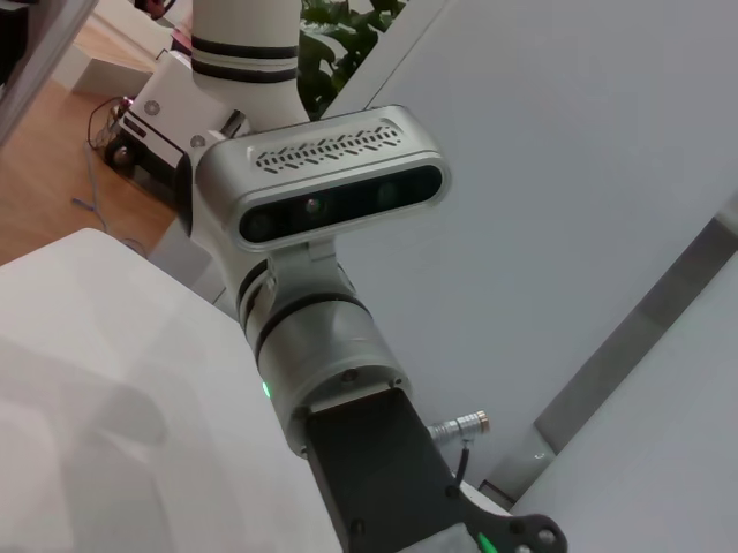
the surface at 661,123 z distance from camera (cm)	73
the surface at 74,433 or the surface at 510,182 nearer camera	surface at 74,433
spatial distance the surface at 644,125 to the surface at 557,93 (cm)	10
